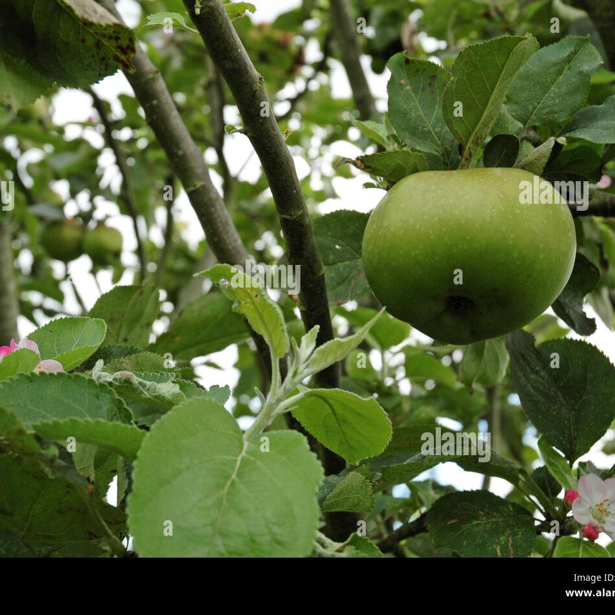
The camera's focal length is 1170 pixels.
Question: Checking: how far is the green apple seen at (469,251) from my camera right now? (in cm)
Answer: The camera is 49.2 cm from the green apple seen at (469,251).

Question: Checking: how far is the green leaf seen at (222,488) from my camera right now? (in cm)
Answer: The camera is 37.9 cm from the green leaf seen at (222,488).

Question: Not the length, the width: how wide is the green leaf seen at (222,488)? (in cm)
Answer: That'd be about 5.9 cm.

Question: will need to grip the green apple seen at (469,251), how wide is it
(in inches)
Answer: Around 3.5 in across.

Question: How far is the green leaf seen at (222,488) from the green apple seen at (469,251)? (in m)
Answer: Roughly 0.172 m in a straight line.

